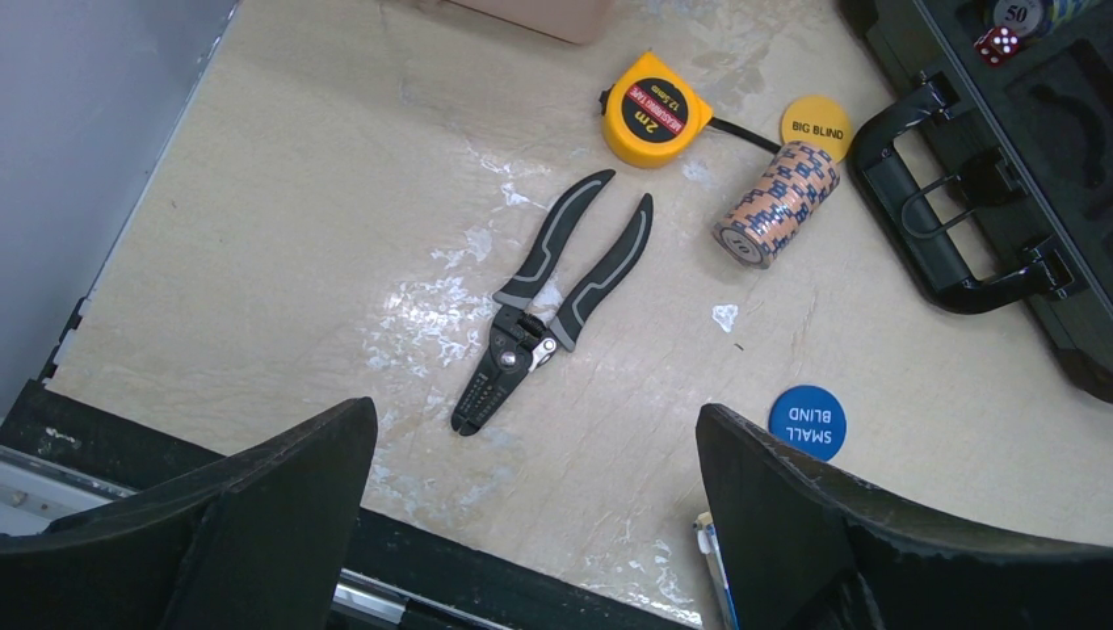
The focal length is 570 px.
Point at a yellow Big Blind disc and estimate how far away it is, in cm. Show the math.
Pixel: (817, 126)
Edges: (783, 112), (852, 138)
Apparent size = √((852 - 783)² + (138 - 112)²) = 74 px
Real size ≈ 4.8 cm
Distance = focal length · real size / apparent size = 570 · 4.8 / 74 = 37.0 cm
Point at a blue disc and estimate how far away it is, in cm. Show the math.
Pixel: (806, 420)
Edges: (775, 401), (845, 436)
Apparent size = √((845 - 775)² + (436 - 401)²) = 78 px
Real size ≈ 5.0 cm
Distance = focal length · real size / apparent size = 570 · 5.0 / 78 = 36.5 cm
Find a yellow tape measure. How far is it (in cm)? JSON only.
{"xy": [649, 110], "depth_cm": 33.3}
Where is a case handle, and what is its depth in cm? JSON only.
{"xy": [941, 240], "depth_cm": 34.4}
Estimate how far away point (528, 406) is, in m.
0.331
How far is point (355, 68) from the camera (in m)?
0.338
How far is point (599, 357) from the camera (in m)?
0.338
